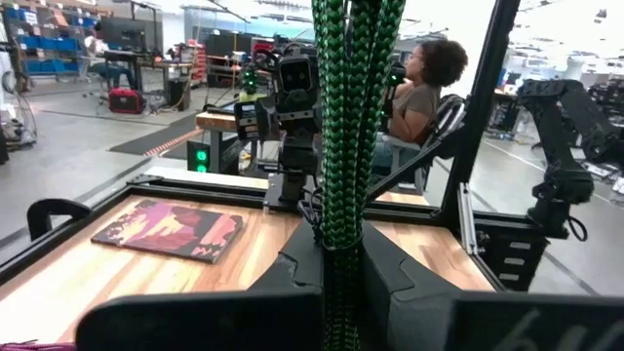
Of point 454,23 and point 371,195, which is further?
point 454,23

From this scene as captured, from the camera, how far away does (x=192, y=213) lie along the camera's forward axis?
2.113 ft

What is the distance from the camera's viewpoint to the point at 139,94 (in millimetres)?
4700

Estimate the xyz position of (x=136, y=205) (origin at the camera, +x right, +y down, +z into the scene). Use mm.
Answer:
(-364, 56, 646)

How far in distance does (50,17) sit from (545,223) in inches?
256.94

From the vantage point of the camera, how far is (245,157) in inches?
105.24

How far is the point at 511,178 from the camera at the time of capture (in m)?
3.82

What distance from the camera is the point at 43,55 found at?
4.74 metres

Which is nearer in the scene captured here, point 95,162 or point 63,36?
point 95,162

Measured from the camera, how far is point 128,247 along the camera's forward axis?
52.2 cm

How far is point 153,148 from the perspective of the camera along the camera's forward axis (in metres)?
3.46

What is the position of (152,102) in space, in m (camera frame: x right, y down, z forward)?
(-2.582, -1.201, 5.020)

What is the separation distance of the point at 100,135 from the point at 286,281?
176.73 inches

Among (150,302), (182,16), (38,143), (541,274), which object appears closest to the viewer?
(150,302)

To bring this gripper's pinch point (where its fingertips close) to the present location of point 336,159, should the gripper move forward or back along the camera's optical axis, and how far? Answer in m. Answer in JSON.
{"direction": "back", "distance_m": 0.030}

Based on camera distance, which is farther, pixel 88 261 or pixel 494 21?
pixel 494 21

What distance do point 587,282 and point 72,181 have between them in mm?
3872

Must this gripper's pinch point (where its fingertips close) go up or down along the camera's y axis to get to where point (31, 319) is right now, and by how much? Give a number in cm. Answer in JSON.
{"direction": "down", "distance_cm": 15.0}

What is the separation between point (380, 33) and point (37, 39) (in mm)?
6530

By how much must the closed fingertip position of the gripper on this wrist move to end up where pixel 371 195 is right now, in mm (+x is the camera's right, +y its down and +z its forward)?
(120, 20, 602)

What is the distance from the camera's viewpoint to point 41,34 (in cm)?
470.9

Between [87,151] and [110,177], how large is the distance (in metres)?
0.79

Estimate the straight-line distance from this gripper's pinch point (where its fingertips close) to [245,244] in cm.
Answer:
49.5

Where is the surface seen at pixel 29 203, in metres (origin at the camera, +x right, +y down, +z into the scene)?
(-1.974, 0.176, 2.167)

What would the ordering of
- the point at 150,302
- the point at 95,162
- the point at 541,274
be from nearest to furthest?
the point at 150,302
the point at 541,274
the point at 95,162

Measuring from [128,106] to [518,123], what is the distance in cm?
616.8

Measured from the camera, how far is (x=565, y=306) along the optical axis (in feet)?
0.12
